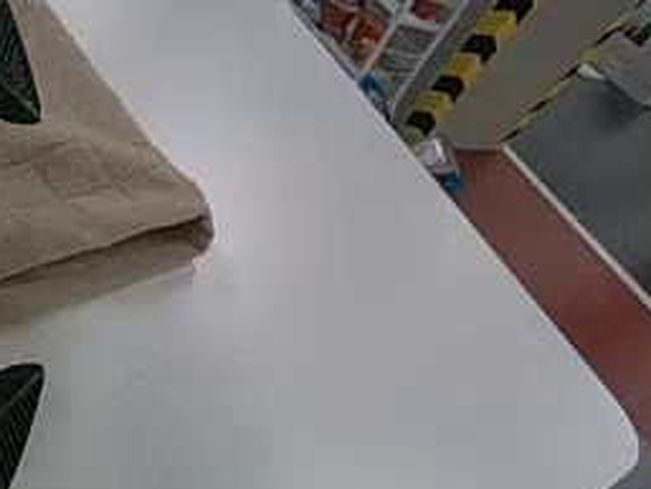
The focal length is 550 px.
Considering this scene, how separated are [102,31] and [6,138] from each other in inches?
6.07

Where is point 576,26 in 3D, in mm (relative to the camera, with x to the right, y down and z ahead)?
(1038, -915, 2447)

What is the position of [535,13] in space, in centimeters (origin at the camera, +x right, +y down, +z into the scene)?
(80.6, -89.7, 224.9)

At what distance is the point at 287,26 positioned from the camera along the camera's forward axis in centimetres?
57.3

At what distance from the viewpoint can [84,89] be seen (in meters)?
0.340

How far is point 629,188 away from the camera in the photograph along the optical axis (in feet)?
12.689

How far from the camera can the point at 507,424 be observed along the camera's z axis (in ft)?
1.114

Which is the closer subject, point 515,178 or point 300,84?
point 300,84

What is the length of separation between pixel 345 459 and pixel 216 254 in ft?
0.418

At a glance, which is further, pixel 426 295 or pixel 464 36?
pixel 464 36

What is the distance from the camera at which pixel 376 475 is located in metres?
0.267

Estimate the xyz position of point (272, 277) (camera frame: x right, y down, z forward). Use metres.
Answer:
(-0.032, 0.019, 0.318)

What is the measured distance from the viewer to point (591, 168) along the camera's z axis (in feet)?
12.363

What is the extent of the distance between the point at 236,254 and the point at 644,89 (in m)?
7.003

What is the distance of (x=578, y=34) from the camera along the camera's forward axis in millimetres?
2500

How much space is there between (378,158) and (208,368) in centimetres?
27.9

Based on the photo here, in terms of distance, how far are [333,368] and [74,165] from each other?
0.181 metres

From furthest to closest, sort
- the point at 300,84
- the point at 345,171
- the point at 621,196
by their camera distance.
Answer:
1. the point at 621,196
2. the point at 300,84
3. the point at 345,171

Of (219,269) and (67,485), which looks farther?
(219,269)

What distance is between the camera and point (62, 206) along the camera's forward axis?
0.262m

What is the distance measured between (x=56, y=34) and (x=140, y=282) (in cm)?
21.6

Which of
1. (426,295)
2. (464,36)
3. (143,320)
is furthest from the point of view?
(464,36)

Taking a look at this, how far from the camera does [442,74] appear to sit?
2.321 metres
